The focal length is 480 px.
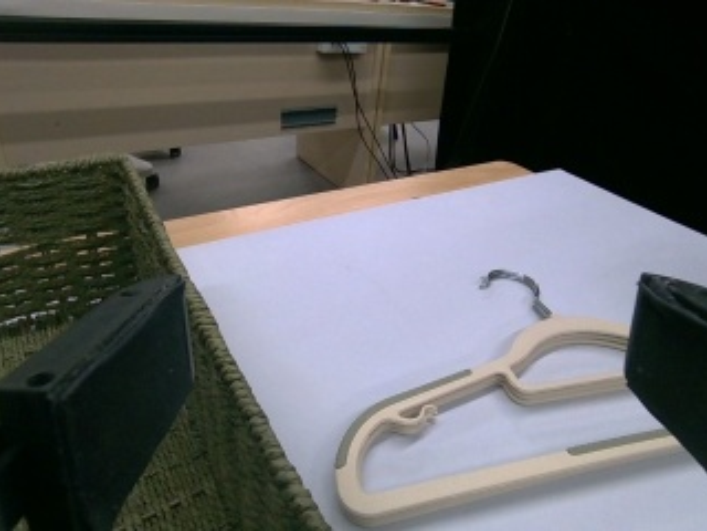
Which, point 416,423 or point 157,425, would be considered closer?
point 157,425

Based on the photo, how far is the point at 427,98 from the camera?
183.7 cm

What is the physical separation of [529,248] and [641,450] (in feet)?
0.847

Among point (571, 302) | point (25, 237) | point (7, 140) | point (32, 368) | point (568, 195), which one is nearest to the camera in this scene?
point (32, 368)

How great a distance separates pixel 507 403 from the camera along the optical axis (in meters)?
0.328

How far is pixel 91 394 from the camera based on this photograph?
0.208 feet

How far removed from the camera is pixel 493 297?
0.435 m

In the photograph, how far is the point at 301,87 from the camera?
1.561m

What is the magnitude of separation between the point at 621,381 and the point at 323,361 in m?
0.220

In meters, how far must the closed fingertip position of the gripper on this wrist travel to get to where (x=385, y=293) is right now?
0.312

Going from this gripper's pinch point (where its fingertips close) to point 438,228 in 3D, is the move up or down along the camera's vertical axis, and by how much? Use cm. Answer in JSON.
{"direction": "up", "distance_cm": 4.8}

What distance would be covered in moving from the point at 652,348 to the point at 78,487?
0.091 metres

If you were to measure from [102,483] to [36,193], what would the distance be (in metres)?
0.303

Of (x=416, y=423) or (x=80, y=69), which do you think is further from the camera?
(x=80, y=69)

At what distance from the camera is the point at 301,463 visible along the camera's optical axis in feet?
0.910

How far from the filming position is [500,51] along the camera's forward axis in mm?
1382

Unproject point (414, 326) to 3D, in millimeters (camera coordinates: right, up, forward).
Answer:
(50, -49, 391)

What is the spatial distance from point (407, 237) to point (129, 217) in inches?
11.01

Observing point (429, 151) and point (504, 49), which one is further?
point (429, 151)

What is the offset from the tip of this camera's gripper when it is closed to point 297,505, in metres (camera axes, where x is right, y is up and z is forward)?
(-0.027, -0.061, 0.022)

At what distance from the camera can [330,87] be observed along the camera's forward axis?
1613mm

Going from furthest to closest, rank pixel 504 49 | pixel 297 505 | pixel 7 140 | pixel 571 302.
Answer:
1. pixel 504 49
2. pixel 7 140
3. pixel 571 302
4. pixel 297 505

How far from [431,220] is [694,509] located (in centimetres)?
35.7

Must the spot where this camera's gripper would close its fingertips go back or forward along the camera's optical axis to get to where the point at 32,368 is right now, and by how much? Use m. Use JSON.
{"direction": "back", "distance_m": 0.051}

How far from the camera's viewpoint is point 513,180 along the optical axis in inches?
26.60

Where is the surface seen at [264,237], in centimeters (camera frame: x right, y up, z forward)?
(-9.0, 2.8, 48.5)

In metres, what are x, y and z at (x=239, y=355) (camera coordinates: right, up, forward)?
(-0.081, -0.064, 0.345)
